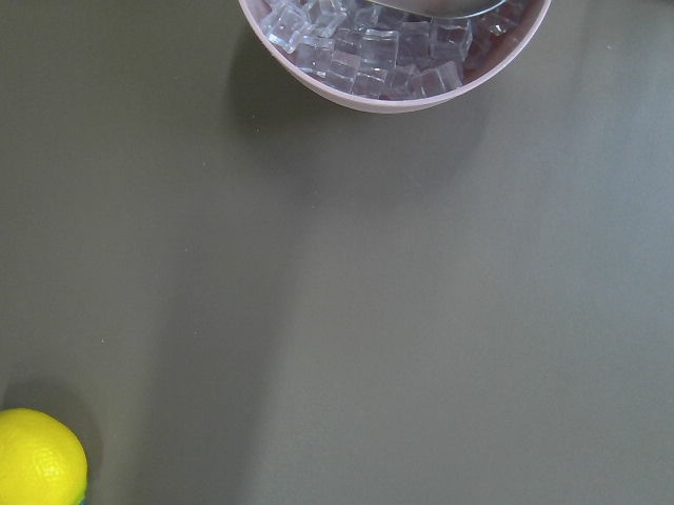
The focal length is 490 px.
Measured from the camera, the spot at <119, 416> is 14.6 inches away.
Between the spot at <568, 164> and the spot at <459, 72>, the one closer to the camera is the spot at <459, 72>.
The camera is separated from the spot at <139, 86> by 14.9 inches.
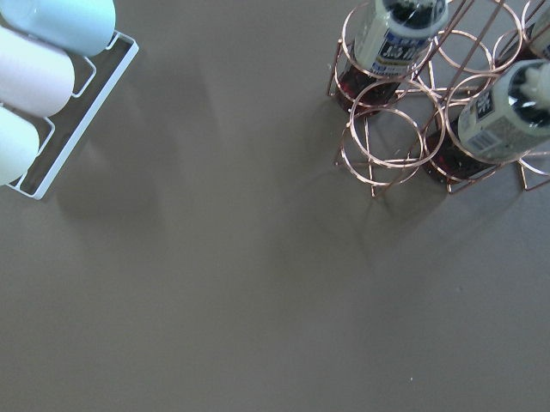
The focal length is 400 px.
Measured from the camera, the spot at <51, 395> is 13.5 inches away.
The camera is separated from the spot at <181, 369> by 13.6 inches.
